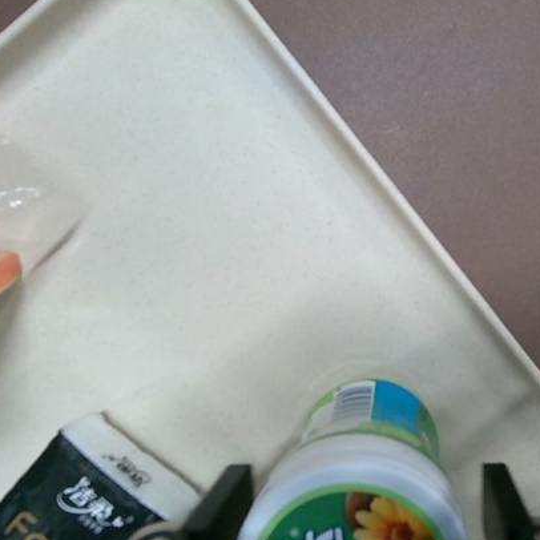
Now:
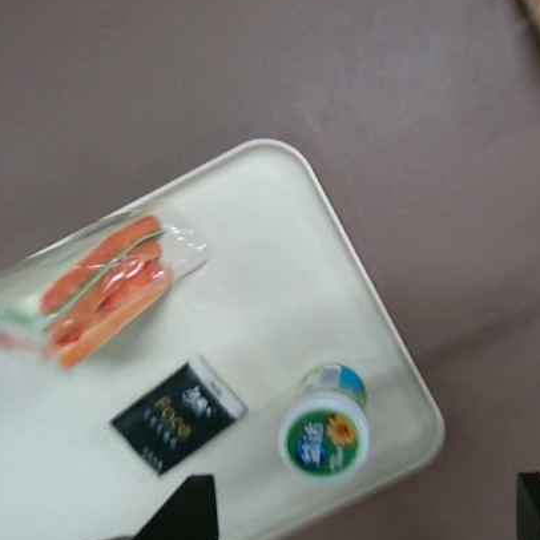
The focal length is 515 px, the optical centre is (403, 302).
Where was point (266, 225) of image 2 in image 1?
[177, 130]
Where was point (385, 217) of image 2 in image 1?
[403, 68]
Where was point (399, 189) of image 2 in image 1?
[421, 6]
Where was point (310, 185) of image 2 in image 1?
[245, 32]
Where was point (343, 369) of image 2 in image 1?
[381, 384]
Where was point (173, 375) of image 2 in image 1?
[37, 462]
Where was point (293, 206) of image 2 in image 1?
[220, 82]
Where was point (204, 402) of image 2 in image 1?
[104, 507]
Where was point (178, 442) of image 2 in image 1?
out of view
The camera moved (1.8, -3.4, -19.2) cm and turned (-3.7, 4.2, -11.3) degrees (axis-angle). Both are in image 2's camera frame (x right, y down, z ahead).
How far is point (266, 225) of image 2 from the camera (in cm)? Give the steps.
Match in image 1: (177, 130)
Lens distortion: small
Corrected for the turn = (177, 130) rotated by (3.7, -4.2, 11.3) degrees = (168, 38)
Disparity in y = 38 - 225 = -187 px
Pixels from centre = 38 - 302 = -264 px
Depth = (focal length * move down - pixels from centre * move ahead) / disparity = (515 * (-3.4) - (-264) * (-19.2)) / (-187) = (-1751 - 5068.8) / (-187) = -6819.8 / (-187) = 36.5 cm
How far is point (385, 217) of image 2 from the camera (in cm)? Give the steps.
Match in image 1: (403, 68)
Lens distortion: small
Corrected for the turn = (403, 68) rotated by (3.7, -4.2, 11.3) degrees = (416, 28)
Disparity in y = 28 - 217 = -189 px
Pixels from centre = 28 - 302 = -274 px
Depth = (focal length * move down - pixels from centre * move ahead) / disparity = (515 * (-3.4) - (-274) * (-19.2)) / (-189) = (-1751 - 5260.8) / (-189) = -7011.8 / (-189) = 37.1 cm
